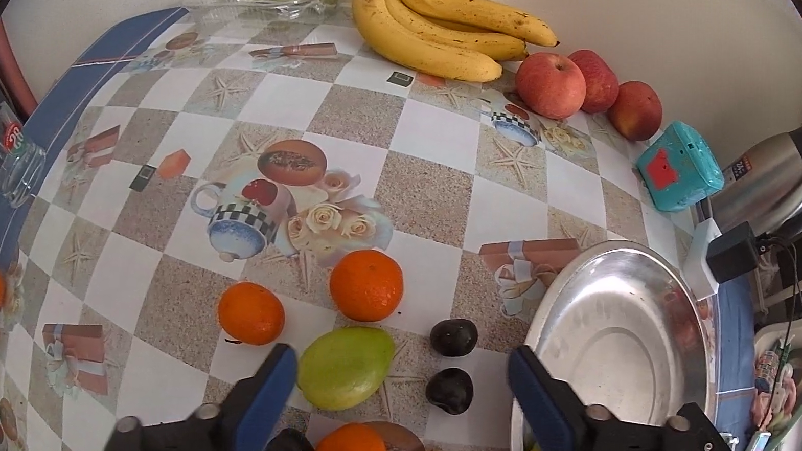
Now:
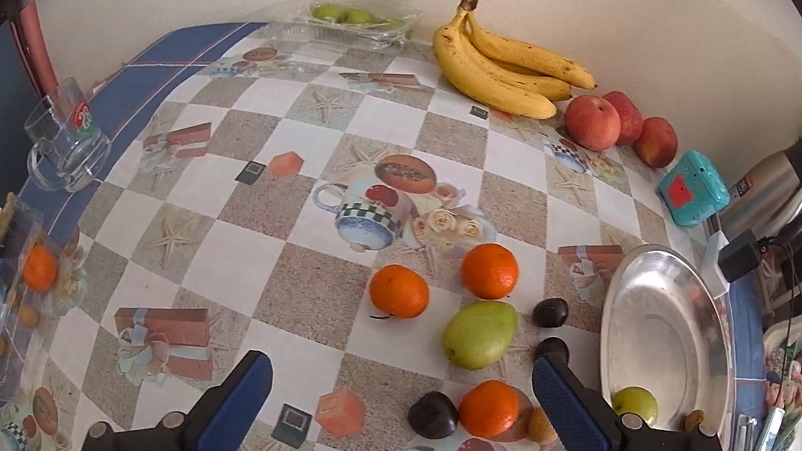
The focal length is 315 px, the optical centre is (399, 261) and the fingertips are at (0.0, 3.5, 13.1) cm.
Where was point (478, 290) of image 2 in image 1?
[346, 311]
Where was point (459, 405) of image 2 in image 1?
[316, 448]
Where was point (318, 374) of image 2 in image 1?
[186, 396]
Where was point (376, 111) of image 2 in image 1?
[275, 91]
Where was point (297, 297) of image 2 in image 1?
[168, 314]
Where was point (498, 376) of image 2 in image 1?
[378, 411]
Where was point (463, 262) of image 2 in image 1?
[331, 275]
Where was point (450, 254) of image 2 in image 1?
[328, 261]
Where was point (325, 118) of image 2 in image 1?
[220, 106]
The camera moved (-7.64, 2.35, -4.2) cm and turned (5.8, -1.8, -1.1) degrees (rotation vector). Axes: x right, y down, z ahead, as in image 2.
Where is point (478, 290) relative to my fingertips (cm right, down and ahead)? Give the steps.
Same point in image 1: (346, 311)
Lens distortion: small
With the camera's turn undone = (346, 311) rotated by (-5.8, 1.8, 1.1) degrees = (354, 343)
Disparity in x = 354 - 478 = -124 px
Pixels from centre = 354 - 399 = -45 px
Depth = (focal length · move right - pixels from centre · move ahead) / disparity = (315 · (-7.64) - (-45) · (-4.2)) / (-124) = (-2406.6 - 189) / (-124) = -2595.6 / (-124) = 20.9 cm
Right of the camera = (x - centre x) · depth / focal length = (478 - 399) · 20.9 / 315 = 5.2 cm
Down from the camera = (y - centre y) · depth / focal length = (290 - 261) · 20.9 / 315 = 1.9 cm
Offset = (right, down, depth) - fingertips = (5.2, 1.9, 20.9) - (0.0, 3.5, 13.1) = (5.2, -1.6, 7.8) cm
Is that point where the fingertips would close? no
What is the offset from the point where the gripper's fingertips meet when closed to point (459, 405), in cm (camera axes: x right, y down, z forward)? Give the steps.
Same point in image 1: (316, 448)
Lens distortion: too large to triangulate
Depth ≈ 16.9 cm
Right of the camera ≈ 3.5 cm
Down from the camera ≈ 8.5 cm
Offset = (right, down, depth) - fingertips = (3.5, 8.5, 16.9) - (0.0, 3.5, 13.1) = (3.5, 5.0, 3.8) cm
Is that point where the fingertips would close? no
